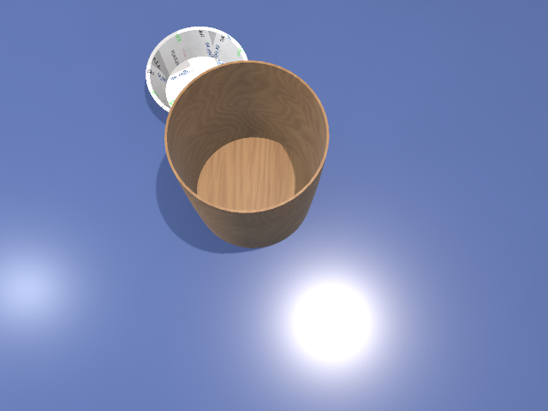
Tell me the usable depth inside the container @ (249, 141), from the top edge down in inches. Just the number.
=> 3.3
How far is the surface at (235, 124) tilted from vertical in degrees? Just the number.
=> 2
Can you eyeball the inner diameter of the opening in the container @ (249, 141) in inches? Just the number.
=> 2.8
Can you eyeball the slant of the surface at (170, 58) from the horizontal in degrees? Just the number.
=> 76
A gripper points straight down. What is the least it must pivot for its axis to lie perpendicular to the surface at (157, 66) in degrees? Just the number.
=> 76
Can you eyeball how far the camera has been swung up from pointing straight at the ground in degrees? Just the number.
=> 16
